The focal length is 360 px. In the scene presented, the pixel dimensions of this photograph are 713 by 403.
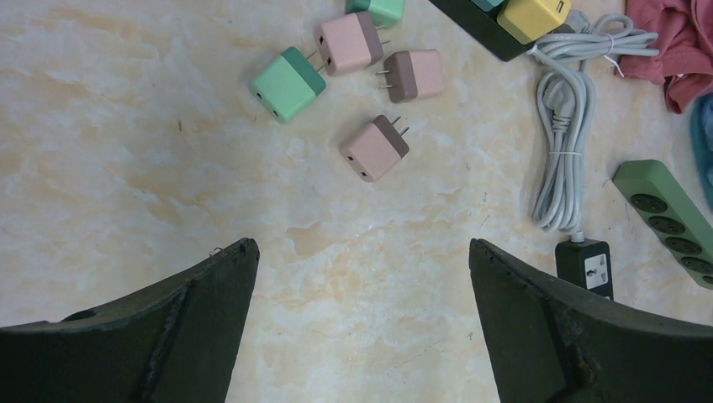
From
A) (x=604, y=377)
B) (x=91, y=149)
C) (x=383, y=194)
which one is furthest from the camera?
(x=383, y=194)

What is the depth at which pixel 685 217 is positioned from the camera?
0.430 m

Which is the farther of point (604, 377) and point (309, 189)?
point (309, 189)

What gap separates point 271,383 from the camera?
302 millimetres

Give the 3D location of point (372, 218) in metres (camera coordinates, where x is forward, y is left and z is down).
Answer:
(0.333, -0.009, 0.016)

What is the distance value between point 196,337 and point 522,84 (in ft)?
1.330

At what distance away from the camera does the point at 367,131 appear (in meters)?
0.302

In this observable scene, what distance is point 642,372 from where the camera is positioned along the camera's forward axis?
0.190 ft

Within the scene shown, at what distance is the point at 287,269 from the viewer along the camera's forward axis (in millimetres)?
306

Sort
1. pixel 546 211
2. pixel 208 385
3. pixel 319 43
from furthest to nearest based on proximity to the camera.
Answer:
pixel 546 211 → pixel 319 43 → pixel 208 385

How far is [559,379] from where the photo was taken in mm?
82

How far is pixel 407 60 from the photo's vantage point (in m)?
0.313

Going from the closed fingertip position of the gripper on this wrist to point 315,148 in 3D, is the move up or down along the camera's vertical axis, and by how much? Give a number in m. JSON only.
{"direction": "up", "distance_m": 0.065}

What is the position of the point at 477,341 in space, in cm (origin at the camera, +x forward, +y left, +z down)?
(37.9, -12.0, 14.7)

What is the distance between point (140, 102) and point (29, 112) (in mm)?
66

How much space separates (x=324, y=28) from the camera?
290 mm

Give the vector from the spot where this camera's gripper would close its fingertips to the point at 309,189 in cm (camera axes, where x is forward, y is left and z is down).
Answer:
(16.2, 4.5, -3.0)

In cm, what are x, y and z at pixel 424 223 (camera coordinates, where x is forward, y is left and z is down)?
(35.3, -6.0, 2.2)

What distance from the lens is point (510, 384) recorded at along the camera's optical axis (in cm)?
10.8

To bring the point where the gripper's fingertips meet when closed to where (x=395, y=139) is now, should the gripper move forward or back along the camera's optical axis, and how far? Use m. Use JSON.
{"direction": "forward", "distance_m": 0.161}

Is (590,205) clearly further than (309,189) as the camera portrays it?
Yes

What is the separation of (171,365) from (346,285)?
0.811 ft

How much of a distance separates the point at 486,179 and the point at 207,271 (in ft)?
1.073

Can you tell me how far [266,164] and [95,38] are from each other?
146mm

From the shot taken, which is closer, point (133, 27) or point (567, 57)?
point (133, 27)

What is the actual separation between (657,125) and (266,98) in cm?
51.0

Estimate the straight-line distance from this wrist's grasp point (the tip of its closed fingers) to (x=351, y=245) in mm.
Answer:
178
